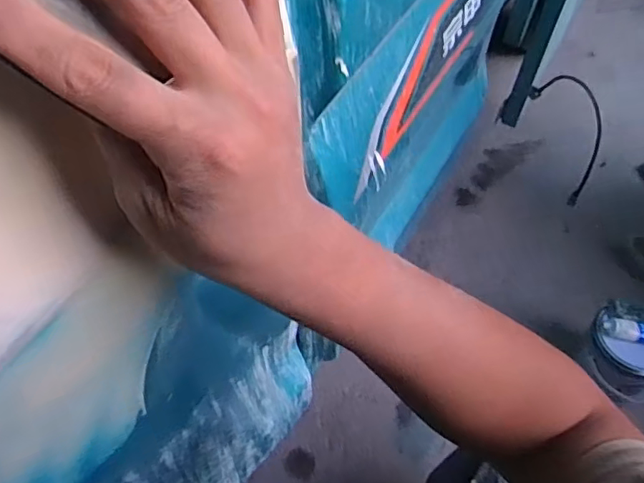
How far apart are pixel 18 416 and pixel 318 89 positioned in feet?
1.013

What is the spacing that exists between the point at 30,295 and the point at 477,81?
3.155ft

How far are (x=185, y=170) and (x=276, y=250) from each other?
0.209 ft

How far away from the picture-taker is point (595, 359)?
1.063 metres

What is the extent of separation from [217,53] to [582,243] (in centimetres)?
143.4

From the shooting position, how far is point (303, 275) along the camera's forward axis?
26.9 cm

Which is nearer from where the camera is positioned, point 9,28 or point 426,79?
point 9,28

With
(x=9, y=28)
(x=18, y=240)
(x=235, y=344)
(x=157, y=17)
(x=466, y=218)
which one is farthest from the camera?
(x=466, y=218)

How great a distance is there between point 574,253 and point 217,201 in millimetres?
1420

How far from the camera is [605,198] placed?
1.531 m

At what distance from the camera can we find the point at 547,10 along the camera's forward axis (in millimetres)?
1158

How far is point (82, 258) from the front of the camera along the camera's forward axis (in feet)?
0.922

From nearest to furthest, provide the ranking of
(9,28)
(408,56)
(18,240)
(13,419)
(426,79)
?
(9,28) < (18,240) < (13,419) < (408,56) < (426,79)

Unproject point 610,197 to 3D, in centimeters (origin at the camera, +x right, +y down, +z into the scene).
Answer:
(82.2, -12.4, 153.9)

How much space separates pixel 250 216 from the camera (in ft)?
0.751

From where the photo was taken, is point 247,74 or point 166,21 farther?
point 247,74

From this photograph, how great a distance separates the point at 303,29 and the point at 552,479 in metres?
0.352

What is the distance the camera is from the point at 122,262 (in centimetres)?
29.8

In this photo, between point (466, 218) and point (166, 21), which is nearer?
point (166, 21)

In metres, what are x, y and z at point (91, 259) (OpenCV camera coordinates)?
(-0.112, 0.009, 0.284)

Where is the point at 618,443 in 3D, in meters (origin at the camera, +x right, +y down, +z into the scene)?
(0.185, 0.126, 0.335)

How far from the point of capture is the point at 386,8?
0.477 m

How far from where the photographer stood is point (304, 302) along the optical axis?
0.272m
